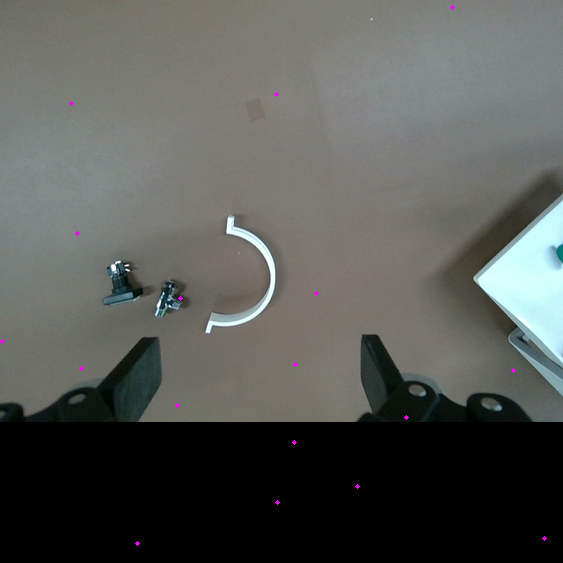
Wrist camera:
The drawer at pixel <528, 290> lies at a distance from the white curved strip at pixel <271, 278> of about 15 inches.
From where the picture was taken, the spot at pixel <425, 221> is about 22 inches away.
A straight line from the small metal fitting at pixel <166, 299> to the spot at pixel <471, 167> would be 21 inches long.
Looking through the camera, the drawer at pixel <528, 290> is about 20 inches away.
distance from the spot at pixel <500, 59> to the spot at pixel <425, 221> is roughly 11 inches
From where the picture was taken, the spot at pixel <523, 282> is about 19 inches away.
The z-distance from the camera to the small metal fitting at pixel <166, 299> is 22 inches.
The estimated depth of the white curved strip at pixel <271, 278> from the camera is 21 inches.
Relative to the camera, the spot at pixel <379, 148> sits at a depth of 21 inches.
